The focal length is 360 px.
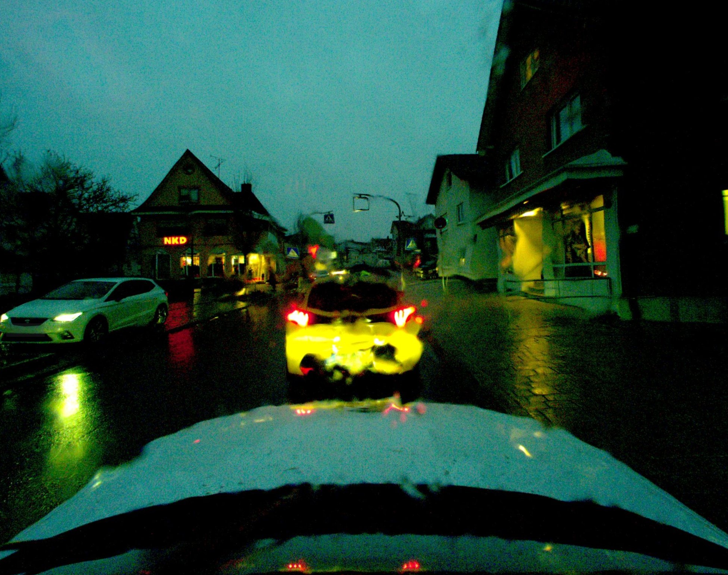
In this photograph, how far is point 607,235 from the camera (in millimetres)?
8659

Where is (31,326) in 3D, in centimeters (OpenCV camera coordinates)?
(-658, 75, 709)

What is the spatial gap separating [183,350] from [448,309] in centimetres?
783

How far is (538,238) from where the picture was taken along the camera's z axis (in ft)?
45.0

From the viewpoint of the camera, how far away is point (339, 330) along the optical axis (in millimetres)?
4416

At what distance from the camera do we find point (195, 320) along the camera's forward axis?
1137 centimetres

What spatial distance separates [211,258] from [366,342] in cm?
3299

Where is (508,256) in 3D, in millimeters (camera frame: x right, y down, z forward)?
(6583, -1405, 16522)

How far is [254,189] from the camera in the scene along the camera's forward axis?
62.8ft

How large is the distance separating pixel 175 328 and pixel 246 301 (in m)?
7.48

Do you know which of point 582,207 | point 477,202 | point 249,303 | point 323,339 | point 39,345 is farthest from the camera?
point 477,202

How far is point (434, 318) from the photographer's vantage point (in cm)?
1008

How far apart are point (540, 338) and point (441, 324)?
267cm

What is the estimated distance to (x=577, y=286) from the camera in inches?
401

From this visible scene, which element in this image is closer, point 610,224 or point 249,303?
point 610,224

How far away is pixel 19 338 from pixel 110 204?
34.9 feet

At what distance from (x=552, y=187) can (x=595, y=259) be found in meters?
2.13

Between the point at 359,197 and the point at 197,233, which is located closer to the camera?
the point at 359,197

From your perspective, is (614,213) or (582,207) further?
(582,207)

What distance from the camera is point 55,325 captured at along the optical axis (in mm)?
7185

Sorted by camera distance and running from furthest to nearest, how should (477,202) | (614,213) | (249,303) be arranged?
(477,202), (249,303), (614,213)

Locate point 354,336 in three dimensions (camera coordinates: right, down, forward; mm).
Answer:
(-115, 580, 4397)

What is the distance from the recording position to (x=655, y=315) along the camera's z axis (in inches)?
331
